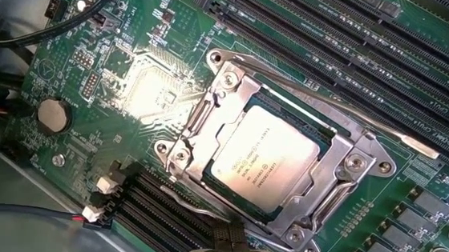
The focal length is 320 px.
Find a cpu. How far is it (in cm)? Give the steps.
Pixel: (266, 158)
Opposite edges: (238, 194), (289, 124)
Size in pixels = sqrt((289 - 238)^2 + (194 - 124)^2) = 87 px
Actual size ≈ 4.2 cm
Depth = focal length * actual size / size in pixels = 320 * 4.2 / 87 = 15.4 cm
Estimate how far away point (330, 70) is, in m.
0.138
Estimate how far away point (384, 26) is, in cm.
12.9
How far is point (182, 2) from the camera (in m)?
0.153
